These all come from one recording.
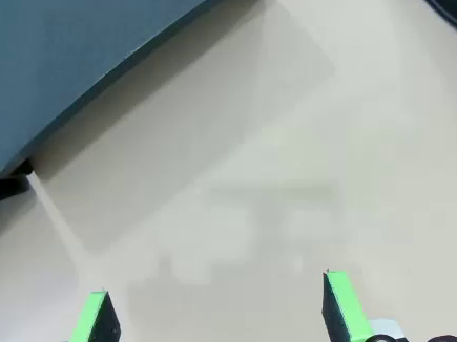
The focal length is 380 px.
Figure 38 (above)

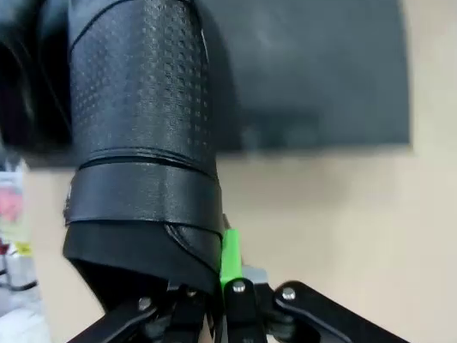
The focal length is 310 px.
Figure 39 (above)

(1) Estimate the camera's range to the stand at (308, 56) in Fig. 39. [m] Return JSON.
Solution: {"value_m": 0.265}
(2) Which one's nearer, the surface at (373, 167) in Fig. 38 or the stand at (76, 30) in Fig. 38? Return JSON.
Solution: {"value": "stand at (76, 30) in Fig. 38"}
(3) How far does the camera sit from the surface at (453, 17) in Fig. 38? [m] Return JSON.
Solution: {"value_m": 0.236}
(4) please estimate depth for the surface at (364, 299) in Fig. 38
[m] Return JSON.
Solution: {"value_m": 0.229}
